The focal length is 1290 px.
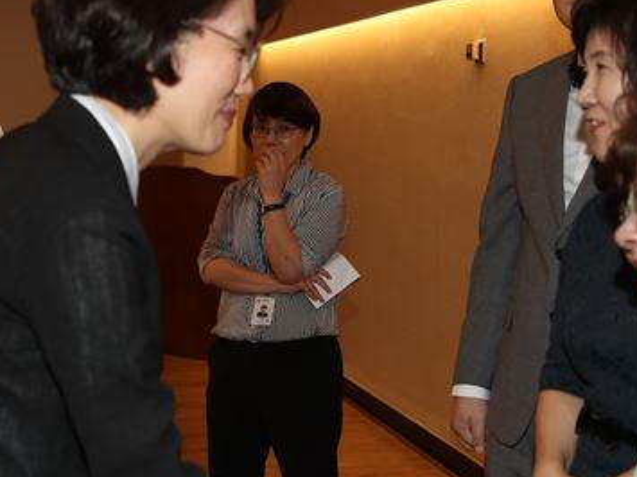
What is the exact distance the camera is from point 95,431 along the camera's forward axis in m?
1.65

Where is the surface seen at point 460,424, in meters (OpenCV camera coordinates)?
(0.34, 0.45, 3.07)

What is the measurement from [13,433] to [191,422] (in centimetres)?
618

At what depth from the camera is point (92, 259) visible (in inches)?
64.5

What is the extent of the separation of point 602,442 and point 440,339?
4.63 m

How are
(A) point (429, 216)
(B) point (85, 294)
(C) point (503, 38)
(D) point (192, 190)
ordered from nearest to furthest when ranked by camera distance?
(B) point (85, 294) < (C) point (503, 38) < (A) point (429, 216) < (D) point (192, 190)

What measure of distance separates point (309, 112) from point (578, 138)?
194 centimetres

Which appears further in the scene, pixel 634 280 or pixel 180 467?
pixel 634 280

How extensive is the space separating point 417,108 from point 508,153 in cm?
449

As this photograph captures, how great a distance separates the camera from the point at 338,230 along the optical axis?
4.64 m

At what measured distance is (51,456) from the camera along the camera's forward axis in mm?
1704

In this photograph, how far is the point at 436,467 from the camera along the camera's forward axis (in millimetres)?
6805

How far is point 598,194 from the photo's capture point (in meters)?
2.42

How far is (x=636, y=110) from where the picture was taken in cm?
189

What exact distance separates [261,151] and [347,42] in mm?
4474

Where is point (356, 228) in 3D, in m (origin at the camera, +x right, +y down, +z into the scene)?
(0.26, -0.07, 8.75)

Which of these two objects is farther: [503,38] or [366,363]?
[366,363]

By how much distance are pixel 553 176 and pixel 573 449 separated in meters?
0.63

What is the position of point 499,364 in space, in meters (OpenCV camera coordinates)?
(0.41, 0.28, 2.87)

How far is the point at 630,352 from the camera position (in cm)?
219

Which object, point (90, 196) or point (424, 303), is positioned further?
point (424, 303)

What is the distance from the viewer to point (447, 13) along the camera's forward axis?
22.5 feet

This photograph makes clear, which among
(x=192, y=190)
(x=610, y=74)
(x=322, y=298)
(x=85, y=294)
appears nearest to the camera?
(x=85, y=294)
